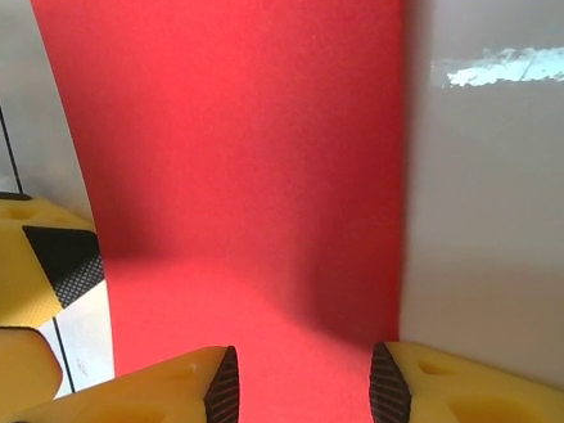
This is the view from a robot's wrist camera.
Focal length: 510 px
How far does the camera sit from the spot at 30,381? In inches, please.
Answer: approximately 4.2 in
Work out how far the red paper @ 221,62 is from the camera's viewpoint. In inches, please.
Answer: approximately 3.8 in
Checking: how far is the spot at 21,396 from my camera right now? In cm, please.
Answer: approximately 10.5 cm
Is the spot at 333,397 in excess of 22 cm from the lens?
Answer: no
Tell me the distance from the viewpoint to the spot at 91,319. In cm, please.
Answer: approximately 18.7 cm
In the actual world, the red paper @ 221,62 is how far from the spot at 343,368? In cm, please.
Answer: approximately 6.4 cm
